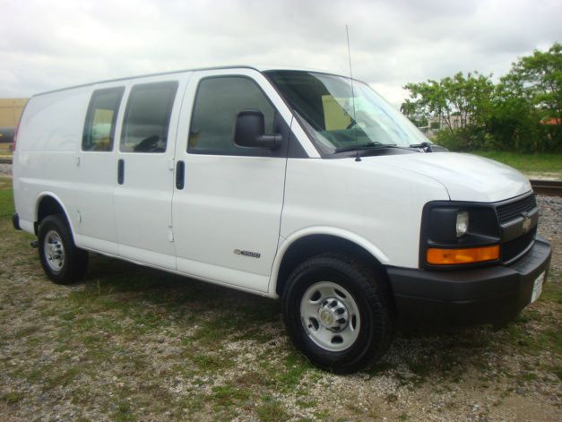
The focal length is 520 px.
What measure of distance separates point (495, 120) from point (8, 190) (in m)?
18.9

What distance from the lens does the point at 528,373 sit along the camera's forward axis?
11.4 feet

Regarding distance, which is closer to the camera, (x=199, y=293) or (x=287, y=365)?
(x=287, y=365)

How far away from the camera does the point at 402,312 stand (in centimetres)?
313

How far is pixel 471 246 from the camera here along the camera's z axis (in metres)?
3.00

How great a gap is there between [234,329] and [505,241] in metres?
2.29

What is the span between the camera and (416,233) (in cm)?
301

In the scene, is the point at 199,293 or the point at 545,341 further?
the point at 199,293

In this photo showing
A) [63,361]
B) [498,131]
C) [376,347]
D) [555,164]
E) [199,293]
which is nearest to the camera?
[376,347]

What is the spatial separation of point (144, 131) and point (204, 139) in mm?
768

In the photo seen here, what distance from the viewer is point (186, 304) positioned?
4991 mm

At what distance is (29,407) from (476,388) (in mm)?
2858

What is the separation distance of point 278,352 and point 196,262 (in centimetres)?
98

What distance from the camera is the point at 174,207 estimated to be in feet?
13.8

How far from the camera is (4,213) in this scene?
33.2ft

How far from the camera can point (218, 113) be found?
4028 millimetres

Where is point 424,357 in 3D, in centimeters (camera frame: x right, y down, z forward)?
(104, 106, 373)

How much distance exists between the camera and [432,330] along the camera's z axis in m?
3.23

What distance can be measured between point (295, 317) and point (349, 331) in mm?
393

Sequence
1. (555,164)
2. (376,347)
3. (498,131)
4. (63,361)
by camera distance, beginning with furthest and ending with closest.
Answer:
(498,131) → (555,164) → (63,361) → (376,347)

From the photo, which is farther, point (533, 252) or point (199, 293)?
point (199, 293)

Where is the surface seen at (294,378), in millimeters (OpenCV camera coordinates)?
(91, 1128, 3464)

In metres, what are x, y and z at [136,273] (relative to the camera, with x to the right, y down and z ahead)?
(-1.71, 0.74, 6.09)
